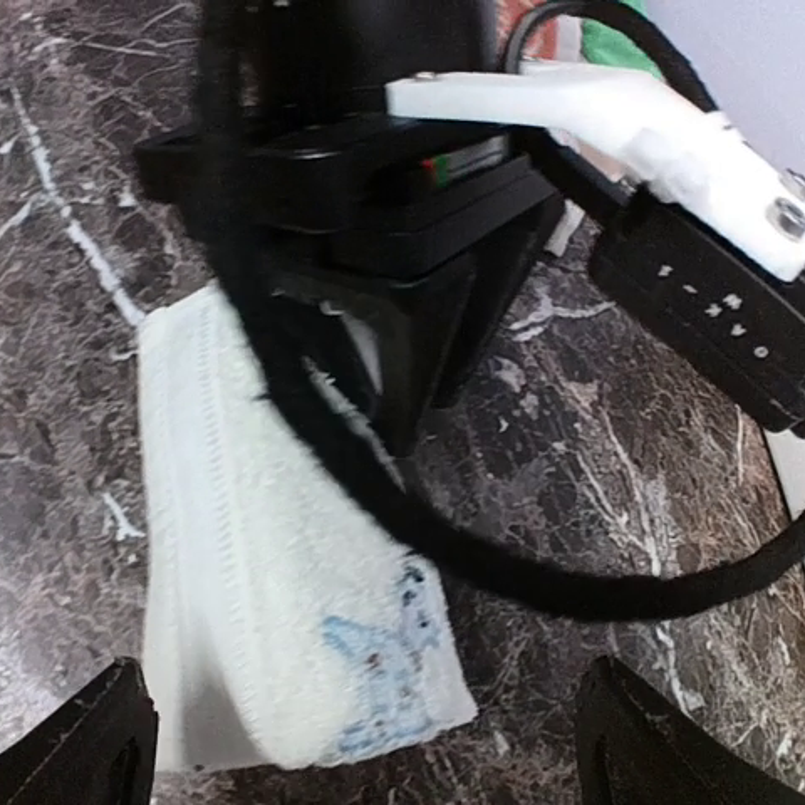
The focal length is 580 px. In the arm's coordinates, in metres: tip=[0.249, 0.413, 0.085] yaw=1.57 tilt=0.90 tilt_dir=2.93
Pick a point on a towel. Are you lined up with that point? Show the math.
Towel: pixel (299, 641)
Going straight down, the gripper lands at: (345, 689)
Error right in the image ≈ -0.010 m
Error up in the image ≈ 0.011 m
Image right, in the arm's axes = (cos(yaw), sin(yaw)) = (cos(1.57), sin(1.57)) = (0.001, 1.000)
Image up, in the arm's axes = (-sin(yaw), cos(yaw)) = (-1.000, 0.001)
Move = error right · image right + error up · image up = -0.010 · (0.001, 1.000) + 0.011 · (-1.000, 0.001) = (-0.011, -0.010) m
Target = tip + move = (0.249, 0.413) + (-0.011, -0.010) = (0.238, 0.403) m
Distance to move = √((-0.011)² + (-0.010)²) = 0.015 m
Lined up (within 0.02 m)? 0.015 < 0.02, so yes
